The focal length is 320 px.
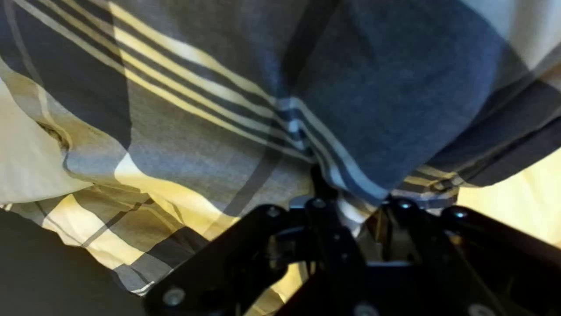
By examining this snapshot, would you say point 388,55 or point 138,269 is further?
point 138,269

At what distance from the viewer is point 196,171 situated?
7.11 inches

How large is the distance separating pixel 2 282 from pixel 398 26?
67.43 inches

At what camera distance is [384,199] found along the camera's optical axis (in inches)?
5.23

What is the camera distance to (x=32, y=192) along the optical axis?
486mm

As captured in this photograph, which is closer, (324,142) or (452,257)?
(452,257)

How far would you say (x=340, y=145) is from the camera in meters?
0.13

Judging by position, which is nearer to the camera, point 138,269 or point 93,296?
point 138,269

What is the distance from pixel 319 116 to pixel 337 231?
1.93 inches

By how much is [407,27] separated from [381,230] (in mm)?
80

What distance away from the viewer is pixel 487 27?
9.4 cm

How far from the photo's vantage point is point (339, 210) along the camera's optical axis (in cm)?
14.3

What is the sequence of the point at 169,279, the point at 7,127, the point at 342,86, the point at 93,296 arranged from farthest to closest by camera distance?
the point at 93,296, the point at 7,127, the point at 342,86, the point at 169,279

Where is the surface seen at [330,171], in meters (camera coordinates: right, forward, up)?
(0.021, 0.140, -0.005)

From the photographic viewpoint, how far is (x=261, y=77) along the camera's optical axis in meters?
0.14

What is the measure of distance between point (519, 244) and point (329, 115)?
0.08 m

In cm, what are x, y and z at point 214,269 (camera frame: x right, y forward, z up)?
(-1.9, 9.1, -3.1)

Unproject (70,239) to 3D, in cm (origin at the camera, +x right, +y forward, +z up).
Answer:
(-37.1, 56.3, -14.0)

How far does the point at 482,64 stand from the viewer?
10.0 cm

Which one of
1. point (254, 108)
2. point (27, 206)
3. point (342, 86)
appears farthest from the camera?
point (27, 206)

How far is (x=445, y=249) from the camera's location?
0.307 feet

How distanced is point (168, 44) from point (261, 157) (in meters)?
0.07

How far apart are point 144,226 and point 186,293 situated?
19.89 inches
